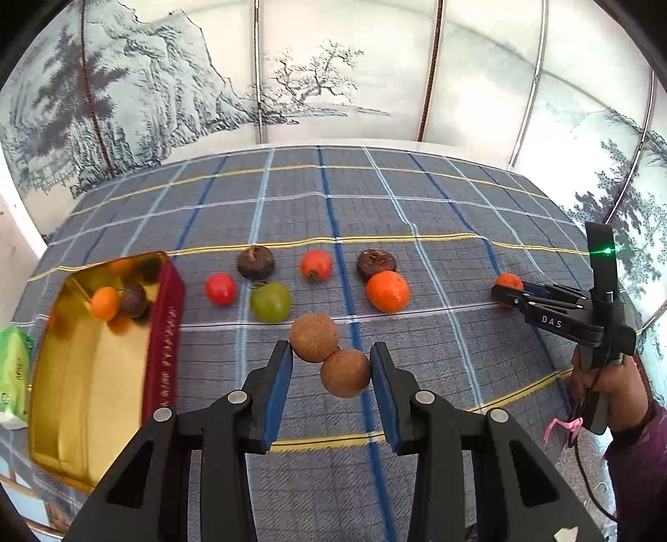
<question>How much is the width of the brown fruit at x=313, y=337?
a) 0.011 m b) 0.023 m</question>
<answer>b)</answer>
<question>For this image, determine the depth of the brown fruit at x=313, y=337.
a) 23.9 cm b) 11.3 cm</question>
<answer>b)</answer>
